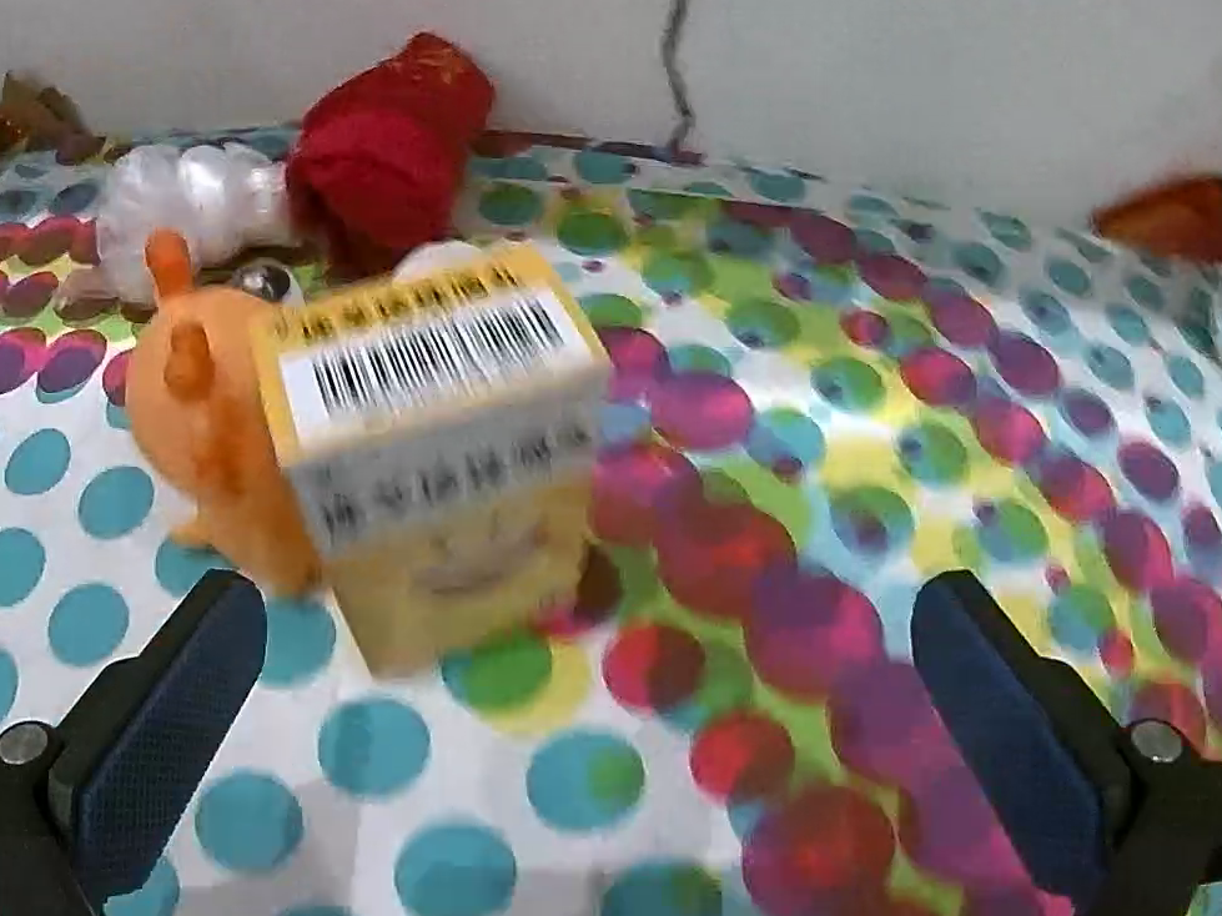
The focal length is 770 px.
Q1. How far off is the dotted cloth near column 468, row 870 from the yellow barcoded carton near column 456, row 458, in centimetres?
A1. 9.2 cm

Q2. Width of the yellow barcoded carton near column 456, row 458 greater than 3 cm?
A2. Yes

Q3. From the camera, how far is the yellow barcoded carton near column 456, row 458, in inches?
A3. 4.4 in

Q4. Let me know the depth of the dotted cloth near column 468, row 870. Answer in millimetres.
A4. 131 mm

